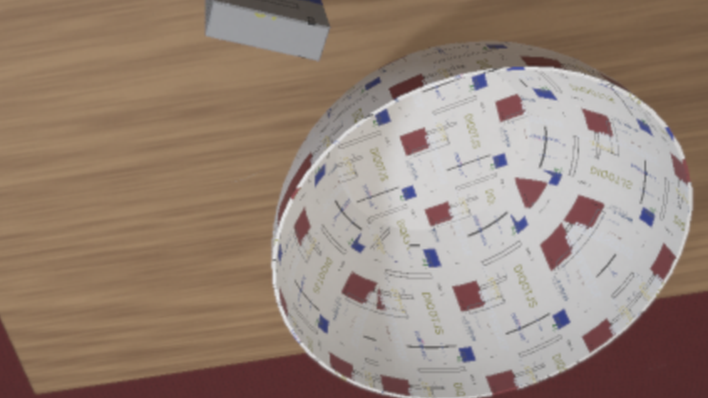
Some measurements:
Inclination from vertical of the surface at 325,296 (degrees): 22
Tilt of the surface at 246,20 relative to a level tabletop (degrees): 1
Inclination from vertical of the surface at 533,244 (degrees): 33
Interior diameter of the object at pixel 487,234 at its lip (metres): 0.197
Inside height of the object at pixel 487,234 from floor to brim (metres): 0.097
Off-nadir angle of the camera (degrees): 36
